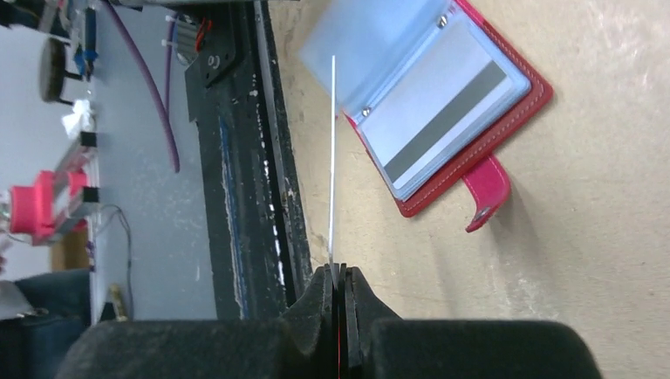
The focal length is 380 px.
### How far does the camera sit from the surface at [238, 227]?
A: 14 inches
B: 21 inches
A

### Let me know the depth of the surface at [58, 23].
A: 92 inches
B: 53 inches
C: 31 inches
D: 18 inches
B

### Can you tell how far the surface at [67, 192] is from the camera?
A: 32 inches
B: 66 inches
A

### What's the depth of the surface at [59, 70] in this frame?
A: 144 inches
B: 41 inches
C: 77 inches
C

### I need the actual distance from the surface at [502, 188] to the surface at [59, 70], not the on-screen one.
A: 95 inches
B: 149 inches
A

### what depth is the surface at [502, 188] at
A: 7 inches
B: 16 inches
A

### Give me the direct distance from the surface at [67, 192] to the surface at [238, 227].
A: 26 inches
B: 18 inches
A

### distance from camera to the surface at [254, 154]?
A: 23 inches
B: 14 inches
B

